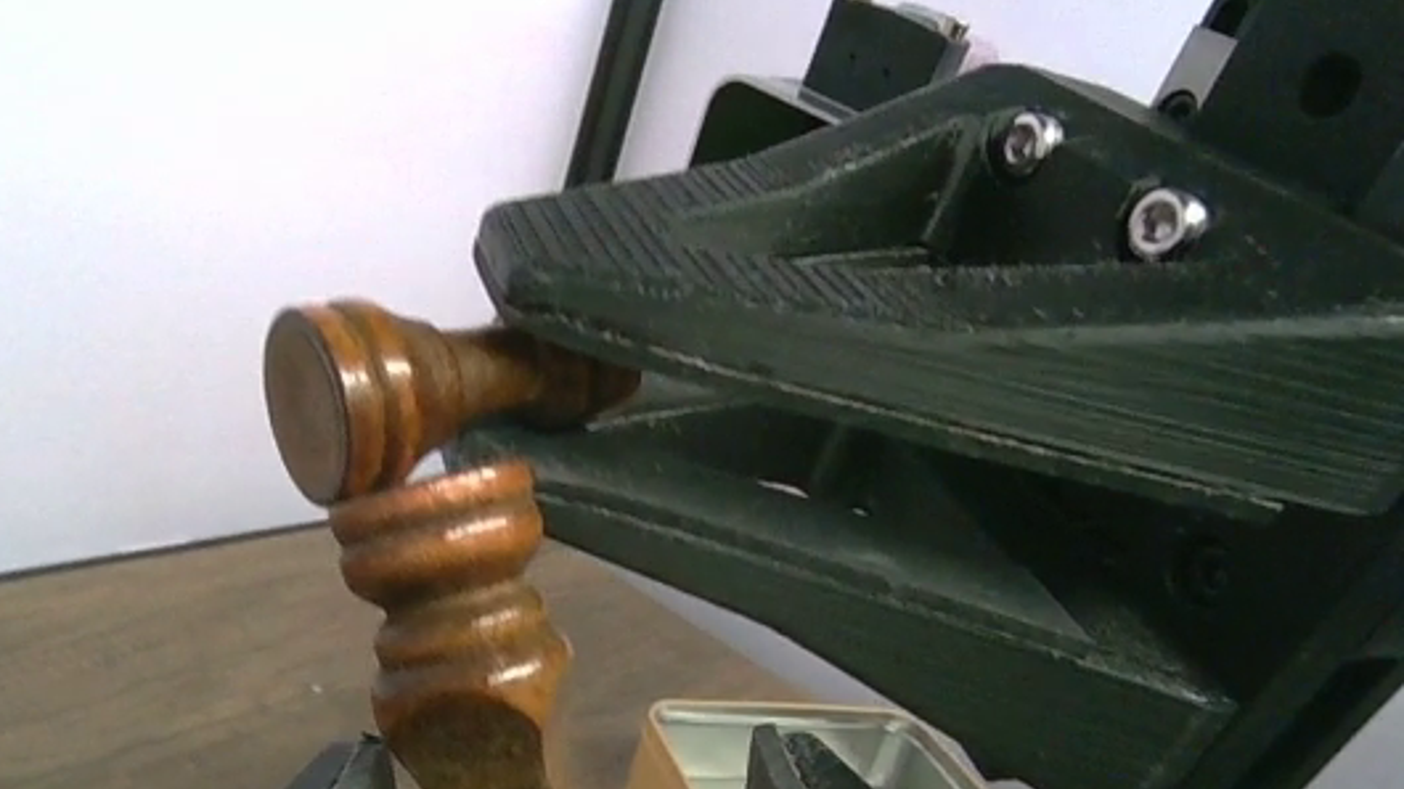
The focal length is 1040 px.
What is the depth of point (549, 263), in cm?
8.7
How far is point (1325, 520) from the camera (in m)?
0.10
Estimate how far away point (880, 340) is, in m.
0.08
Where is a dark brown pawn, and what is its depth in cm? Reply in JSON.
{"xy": [470, 652], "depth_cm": 8.0}
